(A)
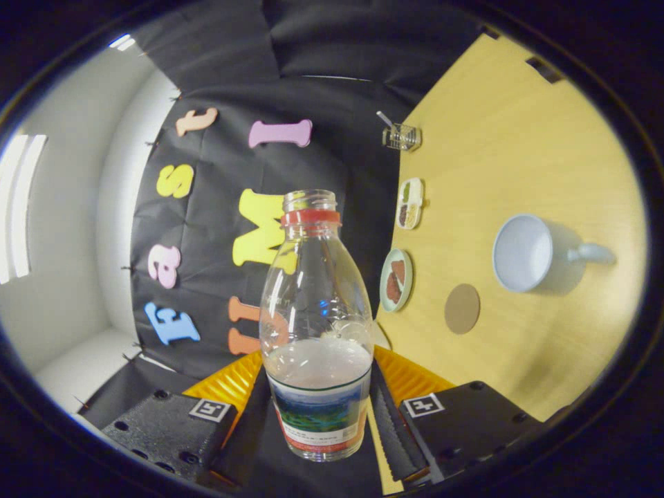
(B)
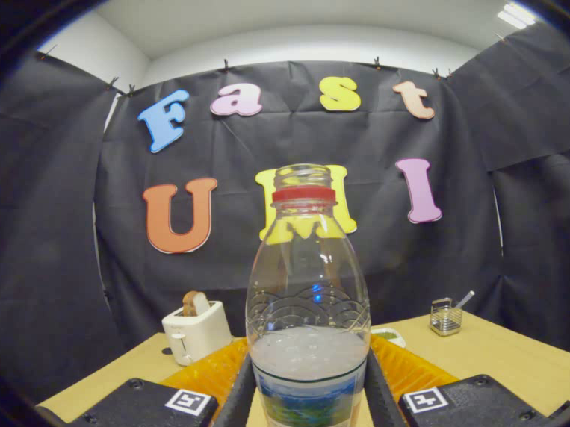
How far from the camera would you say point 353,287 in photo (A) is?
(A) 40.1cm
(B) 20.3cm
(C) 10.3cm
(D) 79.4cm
(C)
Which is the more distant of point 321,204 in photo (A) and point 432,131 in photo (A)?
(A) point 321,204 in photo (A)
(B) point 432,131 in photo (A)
(B)
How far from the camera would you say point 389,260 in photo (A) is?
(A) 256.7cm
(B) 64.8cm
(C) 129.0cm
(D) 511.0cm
(B)
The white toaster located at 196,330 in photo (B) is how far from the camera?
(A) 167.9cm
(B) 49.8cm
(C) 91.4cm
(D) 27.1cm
(B)
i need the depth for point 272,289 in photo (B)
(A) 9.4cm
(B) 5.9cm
(A)
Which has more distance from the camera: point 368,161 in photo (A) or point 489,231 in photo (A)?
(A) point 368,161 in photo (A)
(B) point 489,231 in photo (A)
(A)
